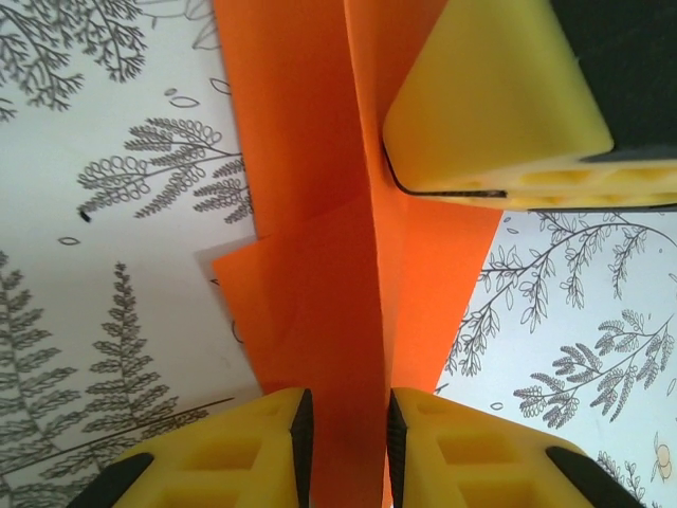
From the look of it, the paper at (318, 159) is 9.7 centimeters from the camera.
Looking at the point at (417, 80) and the point at (199, 239), the camera sits closer to the point at (417, 80).
Measured in 3D, the distance from the point at (616, 215) to the paper at (318, 159) is 14.8 centimeters.
The distance from the camera to the point at (220, 295) is 9.4 centimeters.
The point at (616, 215) appears at a camera distance of 17.7 centimeters.
Looking through the camera, the point at (229, 198) is about 9.7 centimeters away.
